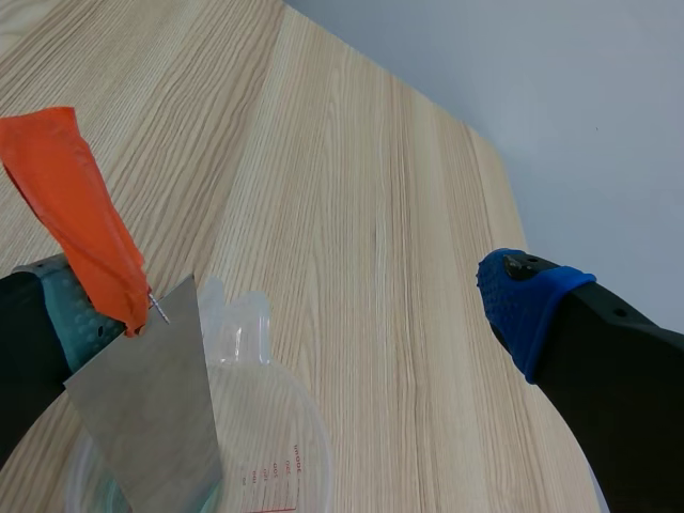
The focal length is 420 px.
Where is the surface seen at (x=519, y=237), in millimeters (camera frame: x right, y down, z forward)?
(235, -22, 571)

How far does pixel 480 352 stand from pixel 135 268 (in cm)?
36.5

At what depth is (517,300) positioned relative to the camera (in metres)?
0.092

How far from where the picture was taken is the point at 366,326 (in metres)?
0.335

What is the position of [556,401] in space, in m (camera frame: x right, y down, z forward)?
(0.044, 0.031, 0.087)

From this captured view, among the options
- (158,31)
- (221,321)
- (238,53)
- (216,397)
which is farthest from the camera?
(238,53)

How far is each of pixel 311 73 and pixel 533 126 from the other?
0.361m

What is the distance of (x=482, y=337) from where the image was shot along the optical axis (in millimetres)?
413

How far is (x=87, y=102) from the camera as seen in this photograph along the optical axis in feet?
0.963

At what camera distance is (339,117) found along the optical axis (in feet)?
1.527

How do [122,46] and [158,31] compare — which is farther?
[158,31]

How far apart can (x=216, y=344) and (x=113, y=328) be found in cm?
16.8

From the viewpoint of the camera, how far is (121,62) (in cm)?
33.0

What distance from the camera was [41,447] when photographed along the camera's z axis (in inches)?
7.42

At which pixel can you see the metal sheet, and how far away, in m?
(151,406), 0.119 m

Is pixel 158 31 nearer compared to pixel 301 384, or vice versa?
pixel 301 384

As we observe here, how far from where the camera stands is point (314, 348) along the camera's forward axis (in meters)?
0.297

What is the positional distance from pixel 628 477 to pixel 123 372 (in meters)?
0.107
